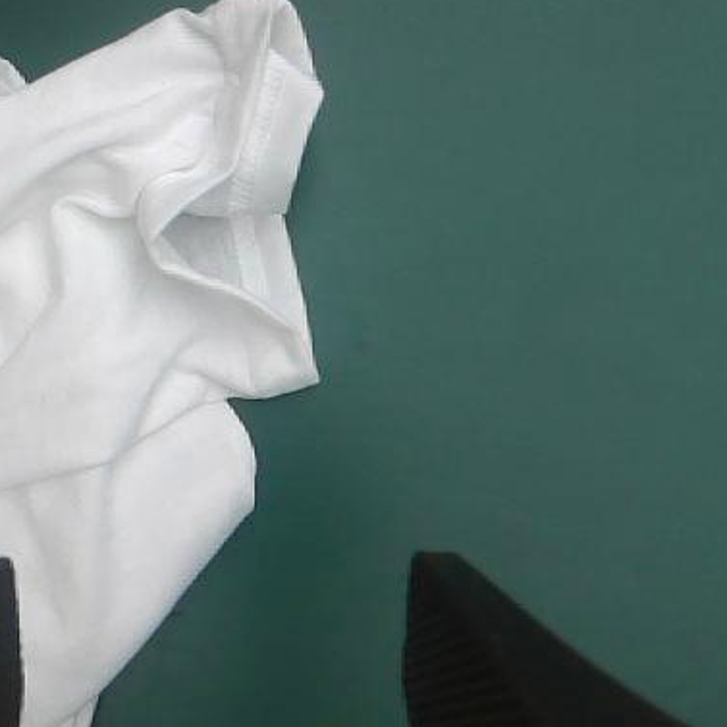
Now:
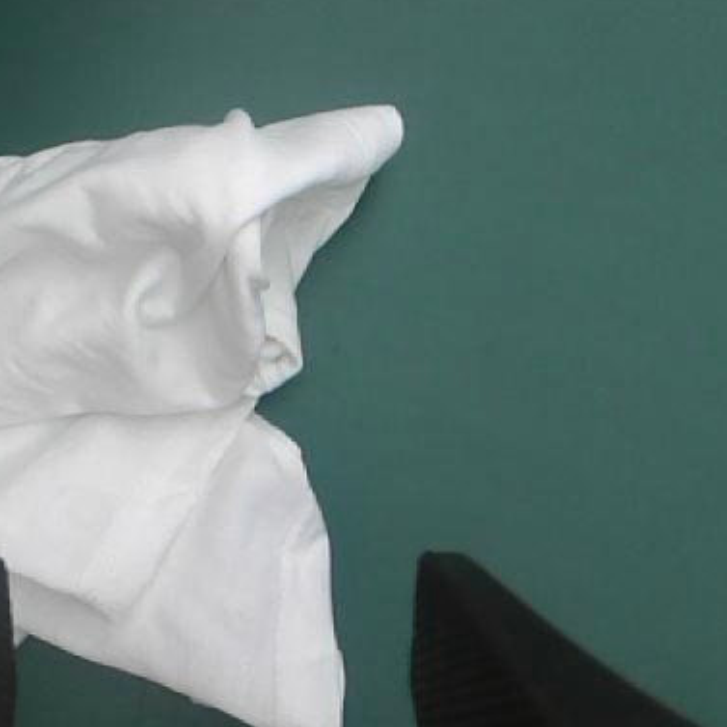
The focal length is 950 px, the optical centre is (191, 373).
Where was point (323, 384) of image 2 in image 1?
[341, 382]
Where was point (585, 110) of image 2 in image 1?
[647, 88]
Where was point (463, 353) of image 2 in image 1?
[503, 355]
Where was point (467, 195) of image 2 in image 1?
[513, 181]
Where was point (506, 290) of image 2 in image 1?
[552, 286]
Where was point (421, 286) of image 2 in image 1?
[459, 280]
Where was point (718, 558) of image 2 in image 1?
out of view
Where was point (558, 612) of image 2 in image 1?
[597, 637]
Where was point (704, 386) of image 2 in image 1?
out of view
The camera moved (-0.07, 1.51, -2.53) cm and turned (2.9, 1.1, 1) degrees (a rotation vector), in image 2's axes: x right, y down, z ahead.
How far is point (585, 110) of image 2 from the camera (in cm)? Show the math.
Match in image 1: (647, 88)
Lens distortion: small
Corrected for the turn = (647, 88) rotated by (-2.9, -1.1, -1) degrees = (614, 134)
Parallax in x = 614 - 585 = 29 px
Pixels from centre = 614 - 191 = 423 px
Depth = (focal length * move right - pixels from centre * move ahead) / parallax = (950 * (-0.07) - 423 * (-2.53)) / 29 = (-66.5 - (-1070.19)) / 29 = 1003.69 / 29 = 34.6 cm
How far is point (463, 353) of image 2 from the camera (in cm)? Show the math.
Match in image 1: (503, 355)
Lens distortion: small
Corrected for the turn = (503, 355) rotated by (-2.9, -1.1, -1) degrees = (483, 398)
Parallax in y = 398 - 353 = 45 px
Pixels from centre = 398 - 373 = 25 px
Depth = (focal length * move down - pixels from centre * move ahead) / parallax = (950 * 1.51 - 25 * (-2.53)) / 45 = (1434.5 - (-63.25)) / 45 = 1497.75 / 45 = 33.3 cm
